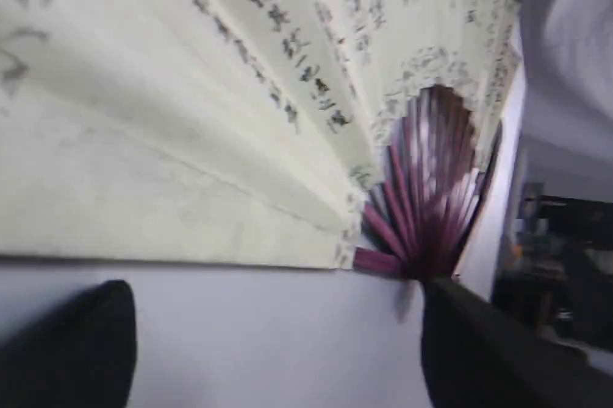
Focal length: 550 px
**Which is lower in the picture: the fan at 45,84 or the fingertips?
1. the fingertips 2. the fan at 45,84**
1. the fingertips

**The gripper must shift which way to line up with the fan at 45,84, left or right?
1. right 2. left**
2. left

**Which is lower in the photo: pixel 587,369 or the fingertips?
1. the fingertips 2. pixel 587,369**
2. pixel 587,369

